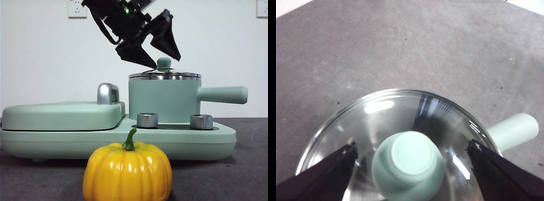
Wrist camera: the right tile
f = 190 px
Let me know the depth of the small mint-green knob @ x=409, y=164. Answer in mm.
Answer:
110
how do i move the hand so it points straight at the small mint-green knob @ x=409, y=164, left/right and up/down
Answer in mm.
Answer:
left by 3; down by 2
